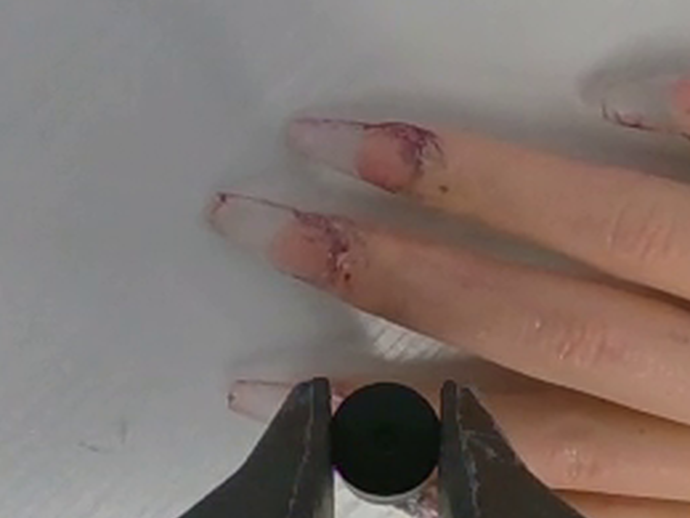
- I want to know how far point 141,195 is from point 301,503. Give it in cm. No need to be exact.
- It's about 9 centimetres.
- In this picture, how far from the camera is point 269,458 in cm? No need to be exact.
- 11 centimetres or so.
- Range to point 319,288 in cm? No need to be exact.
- 18 centimetres.
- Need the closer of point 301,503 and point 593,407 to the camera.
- Point 301,503 is closest.
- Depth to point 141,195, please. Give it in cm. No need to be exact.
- The depth is 17 centimetres.
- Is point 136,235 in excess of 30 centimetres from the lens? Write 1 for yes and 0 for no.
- 0
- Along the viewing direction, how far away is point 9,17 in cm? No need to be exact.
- Estimated at 16 centimetres.
